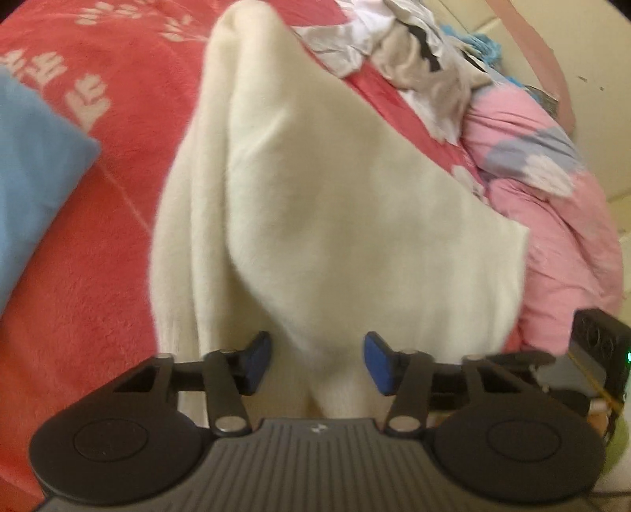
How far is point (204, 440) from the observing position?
0.05 metres

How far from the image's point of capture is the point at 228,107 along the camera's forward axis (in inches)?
6.57

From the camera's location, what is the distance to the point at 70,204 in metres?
0.11

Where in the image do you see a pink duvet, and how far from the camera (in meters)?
(552, 220), 0.470 meters

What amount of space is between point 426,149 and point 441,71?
218mm

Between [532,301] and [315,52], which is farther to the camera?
[532,301]

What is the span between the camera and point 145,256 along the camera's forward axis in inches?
5.27

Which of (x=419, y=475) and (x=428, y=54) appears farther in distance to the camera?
(x=428, y=54)

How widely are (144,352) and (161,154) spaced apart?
0.370 feet

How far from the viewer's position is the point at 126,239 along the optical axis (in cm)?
12.9

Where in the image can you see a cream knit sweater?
(335, 205)

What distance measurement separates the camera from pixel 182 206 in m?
0.15

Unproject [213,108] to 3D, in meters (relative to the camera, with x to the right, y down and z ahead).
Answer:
(-0.067, -0.103, 0.164)

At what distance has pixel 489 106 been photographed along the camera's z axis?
1.779 ft

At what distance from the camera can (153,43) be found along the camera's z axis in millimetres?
160

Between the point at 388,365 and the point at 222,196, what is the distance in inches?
4.70

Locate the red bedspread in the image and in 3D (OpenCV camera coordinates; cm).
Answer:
(98,275), at (-10.6, 0.4, 11.5)

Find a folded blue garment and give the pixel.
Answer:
[28, 177]

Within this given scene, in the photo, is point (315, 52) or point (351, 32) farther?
point (351, 32)

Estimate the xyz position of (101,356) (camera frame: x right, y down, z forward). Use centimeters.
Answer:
(-10.0, 4.1, 10.6)

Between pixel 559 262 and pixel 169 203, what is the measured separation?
610 mm
